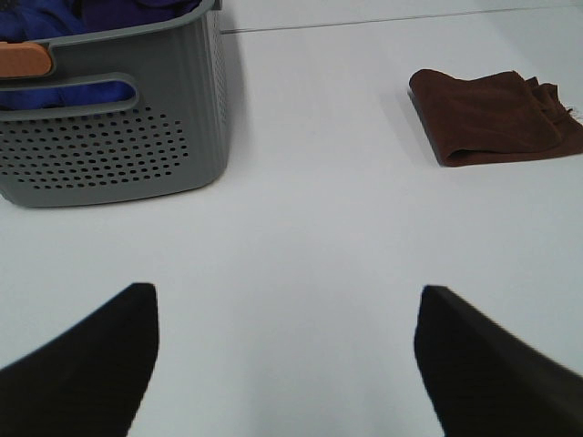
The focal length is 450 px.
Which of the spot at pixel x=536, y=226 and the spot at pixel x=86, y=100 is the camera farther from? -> I'd go with the spot at pixel x=536, y=226.
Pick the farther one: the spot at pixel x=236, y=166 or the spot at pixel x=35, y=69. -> Farther: the spot at pixel x=236, y=166
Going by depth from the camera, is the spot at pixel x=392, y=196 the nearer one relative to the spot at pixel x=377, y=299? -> no
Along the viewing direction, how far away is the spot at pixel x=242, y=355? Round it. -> The spot at pixel x=242, y=355 sits about 0.36 metres away.
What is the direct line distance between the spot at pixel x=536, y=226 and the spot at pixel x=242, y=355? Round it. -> My estimate is 0.31 metres.
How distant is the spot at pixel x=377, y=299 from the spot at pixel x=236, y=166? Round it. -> Straight line: 0.21 metres.
